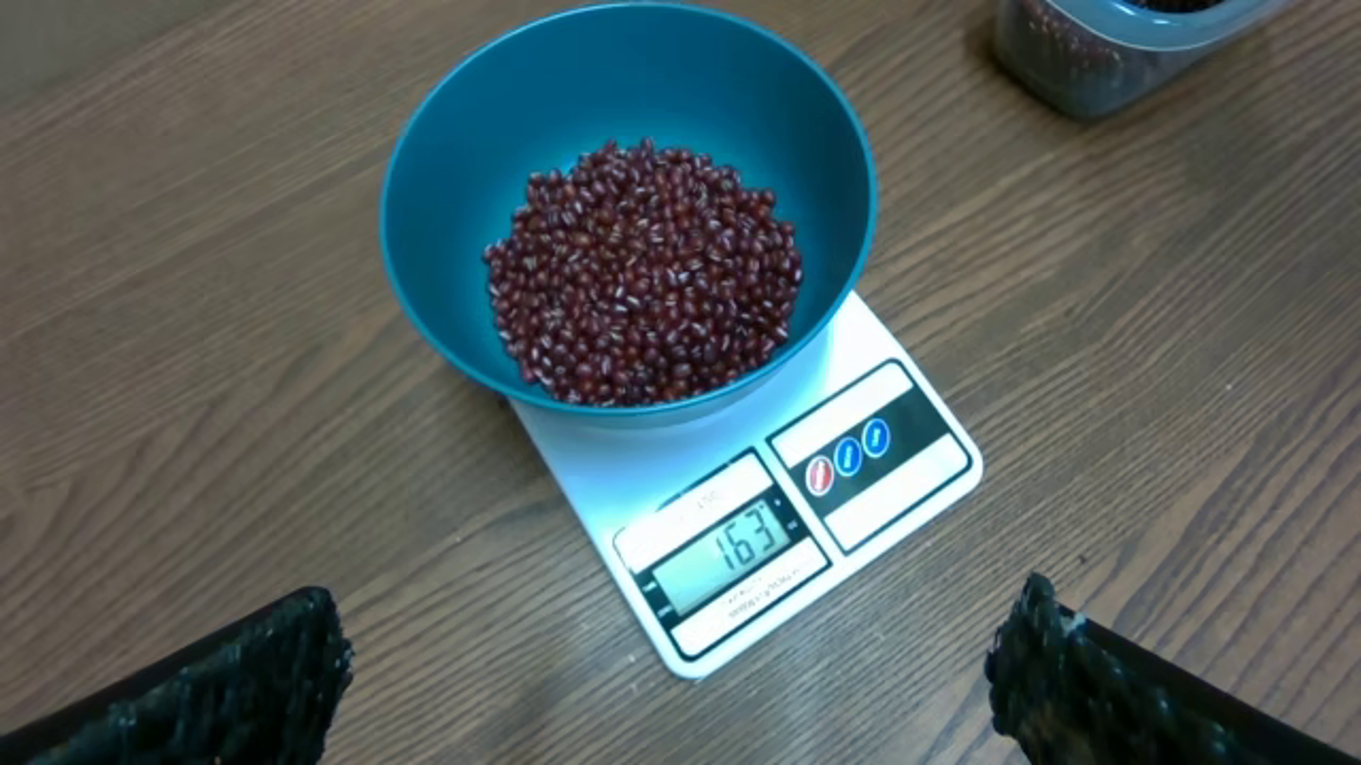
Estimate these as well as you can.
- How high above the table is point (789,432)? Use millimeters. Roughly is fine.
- Roughly 20 millimetres
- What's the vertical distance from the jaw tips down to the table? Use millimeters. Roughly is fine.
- Roughly 189 millimetres
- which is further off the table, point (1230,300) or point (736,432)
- Point (736,432)
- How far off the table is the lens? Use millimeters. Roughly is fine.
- Roughly 290 millimetres
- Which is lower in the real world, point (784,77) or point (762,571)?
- Point (762,571)
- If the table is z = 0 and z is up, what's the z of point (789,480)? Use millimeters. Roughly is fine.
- Roughly 18 millimetres
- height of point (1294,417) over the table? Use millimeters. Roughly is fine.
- Roughly 0 millimetres
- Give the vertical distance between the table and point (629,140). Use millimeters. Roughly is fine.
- Roughly 50 millimetres
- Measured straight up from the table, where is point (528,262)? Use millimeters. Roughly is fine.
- Roughly 50 millimetres
